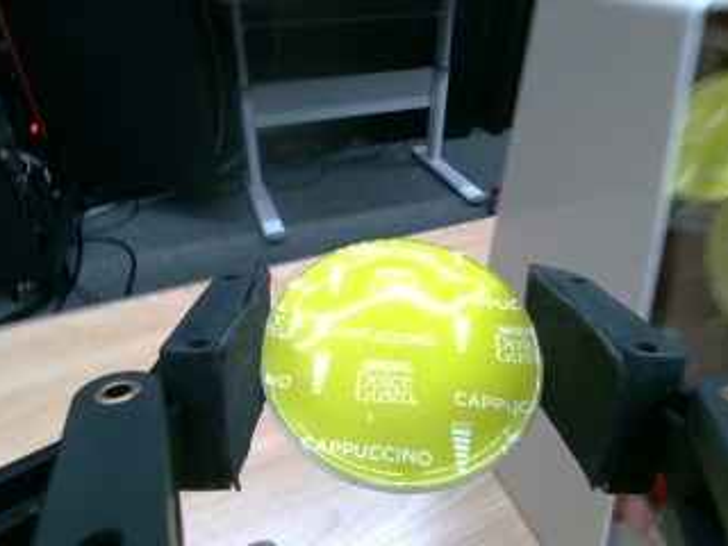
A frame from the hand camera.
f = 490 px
> What depth would a depth sensor at the camera report for the spot at (401, 362)? Roughly is fine. Spell it out.
eighty-six millimetres
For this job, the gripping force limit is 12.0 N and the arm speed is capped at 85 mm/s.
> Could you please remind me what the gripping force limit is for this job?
The gripping force limit for this job is 12.0 N.
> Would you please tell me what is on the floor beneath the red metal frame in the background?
The metal frame in the background is actually white or light grey rather than red, and there are dark cables on the floor around it.
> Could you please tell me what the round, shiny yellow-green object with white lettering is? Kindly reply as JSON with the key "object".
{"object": "coffee capsule"}
> The surface at (563, 262) closer than 130 millimetres to the lens?
no
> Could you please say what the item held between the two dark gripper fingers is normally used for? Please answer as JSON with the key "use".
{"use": "making a coffee drink in a capsule machine"}
